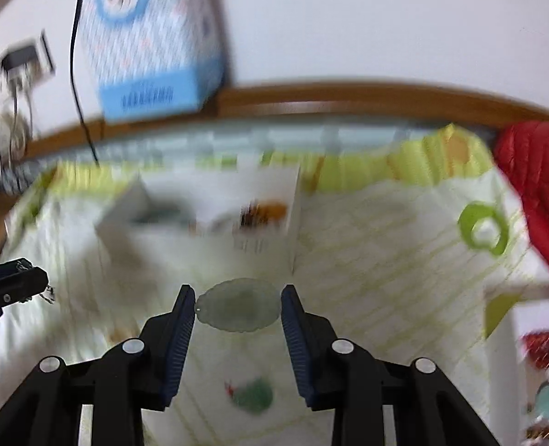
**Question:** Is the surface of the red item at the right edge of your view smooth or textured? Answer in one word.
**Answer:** Textured

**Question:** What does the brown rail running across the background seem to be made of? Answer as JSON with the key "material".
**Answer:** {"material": "wood"}

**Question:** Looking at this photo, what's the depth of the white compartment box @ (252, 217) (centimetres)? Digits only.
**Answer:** 25.6

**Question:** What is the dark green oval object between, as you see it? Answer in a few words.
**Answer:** your two black gripper fingers

